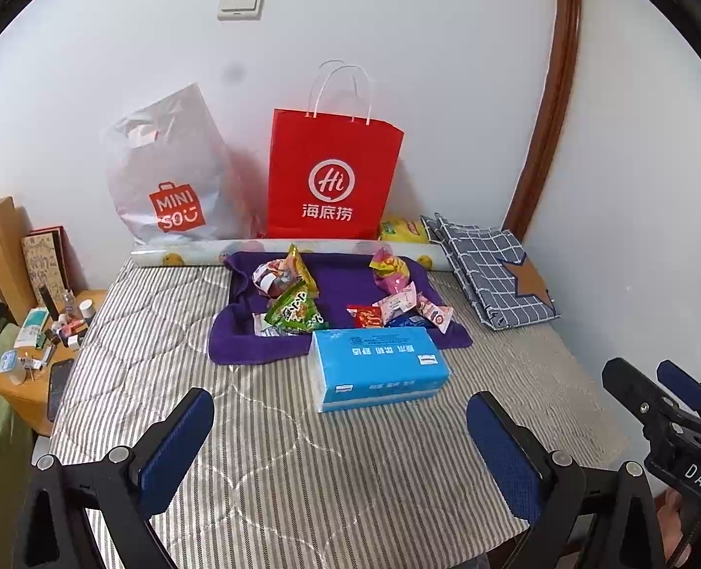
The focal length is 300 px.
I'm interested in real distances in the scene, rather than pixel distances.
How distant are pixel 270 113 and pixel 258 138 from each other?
0.191ft

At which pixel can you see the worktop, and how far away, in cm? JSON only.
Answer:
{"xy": [335, 487], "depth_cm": 25.5}

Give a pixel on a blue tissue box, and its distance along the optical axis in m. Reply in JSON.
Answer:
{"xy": [376, 367], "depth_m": 0.326}

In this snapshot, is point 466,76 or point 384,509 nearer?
point 384,509

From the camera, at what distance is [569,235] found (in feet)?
2.079

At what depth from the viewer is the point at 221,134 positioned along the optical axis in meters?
0.532

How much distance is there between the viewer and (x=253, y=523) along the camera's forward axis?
20.5 centimetres

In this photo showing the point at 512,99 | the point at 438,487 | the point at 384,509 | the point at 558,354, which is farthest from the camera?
the point at 512,99

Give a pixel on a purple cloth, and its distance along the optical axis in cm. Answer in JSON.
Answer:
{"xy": [246, 345], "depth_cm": 35.0}

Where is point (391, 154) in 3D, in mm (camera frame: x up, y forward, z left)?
(239, 515, -76)

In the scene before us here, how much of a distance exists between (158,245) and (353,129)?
40.3cm

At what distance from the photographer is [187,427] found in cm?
7.8

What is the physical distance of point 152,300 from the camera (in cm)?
41.4

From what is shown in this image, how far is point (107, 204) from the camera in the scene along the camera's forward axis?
20.81 inches

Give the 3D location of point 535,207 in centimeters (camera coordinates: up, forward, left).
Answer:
(23.4, 74.5, -54.3)

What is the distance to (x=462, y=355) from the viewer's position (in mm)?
450

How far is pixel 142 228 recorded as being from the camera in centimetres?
45.0

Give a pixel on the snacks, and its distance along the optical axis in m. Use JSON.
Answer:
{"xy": [296, 309], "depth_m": 0.370}

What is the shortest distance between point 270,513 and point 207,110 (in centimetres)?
55.9

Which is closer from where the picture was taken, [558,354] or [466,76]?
[558,354]

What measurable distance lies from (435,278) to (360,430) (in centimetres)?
40.0
